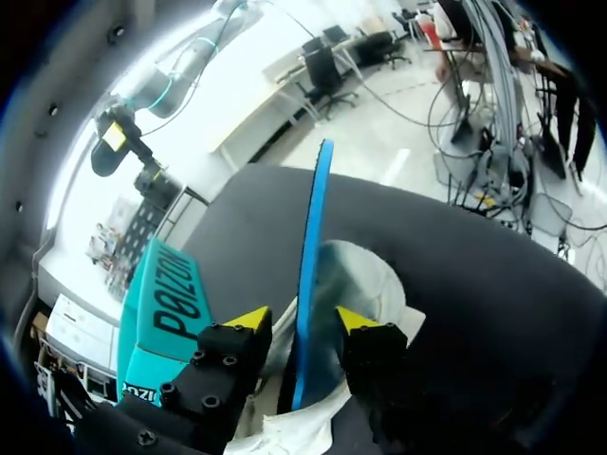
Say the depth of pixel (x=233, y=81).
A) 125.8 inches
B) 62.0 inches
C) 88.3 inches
C)
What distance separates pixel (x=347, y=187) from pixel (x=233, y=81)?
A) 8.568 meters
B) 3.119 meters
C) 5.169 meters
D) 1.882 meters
B)
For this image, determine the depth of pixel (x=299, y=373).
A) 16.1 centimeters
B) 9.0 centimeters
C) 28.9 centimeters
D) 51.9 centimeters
B)
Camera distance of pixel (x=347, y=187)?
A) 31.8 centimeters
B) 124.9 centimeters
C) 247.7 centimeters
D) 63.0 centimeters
A)
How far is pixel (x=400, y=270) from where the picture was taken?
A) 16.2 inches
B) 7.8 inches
B)
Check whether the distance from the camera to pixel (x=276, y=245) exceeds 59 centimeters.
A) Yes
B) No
B)
